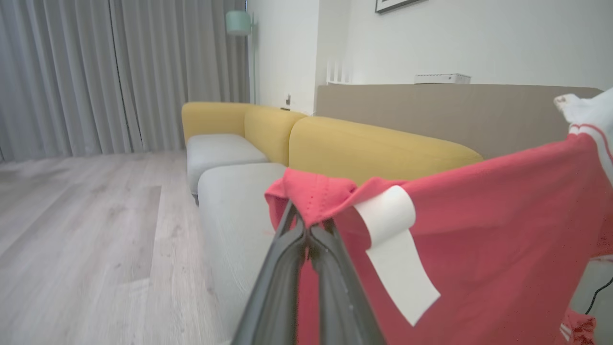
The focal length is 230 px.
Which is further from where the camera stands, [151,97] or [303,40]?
[151,97]

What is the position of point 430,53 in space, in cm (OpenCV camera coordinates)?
(67.3, -70.3, 124.0)

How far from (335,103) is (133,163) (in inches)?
92.31

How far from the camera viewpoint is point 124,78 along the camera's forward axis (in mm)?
2699

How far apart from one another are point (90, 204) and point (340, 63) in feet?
7.01

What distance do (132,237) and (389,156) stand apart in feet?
4.67

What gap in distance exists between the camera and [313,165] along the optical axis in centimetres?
134.9

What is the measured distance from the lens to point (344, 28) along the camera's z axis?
1.76m

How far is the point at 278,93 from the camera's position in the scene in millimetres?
2455

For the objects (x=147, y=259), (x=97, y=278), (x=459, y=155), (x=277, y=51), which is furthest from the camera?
(x=277, y=51)

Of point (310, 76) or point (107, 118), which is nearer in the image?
point (310, 76)

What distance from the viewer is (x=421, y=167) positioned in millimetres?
761

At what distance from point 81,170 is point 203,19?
226.1 cm

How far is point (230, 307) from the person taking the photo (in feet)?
1.97

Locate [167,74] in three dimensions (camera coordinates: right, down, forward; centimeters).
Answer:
(-175.2, -136.6, 289.4)

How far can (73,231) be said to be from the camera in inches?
51.47

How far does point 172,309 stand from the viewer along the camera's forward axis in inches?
34.97
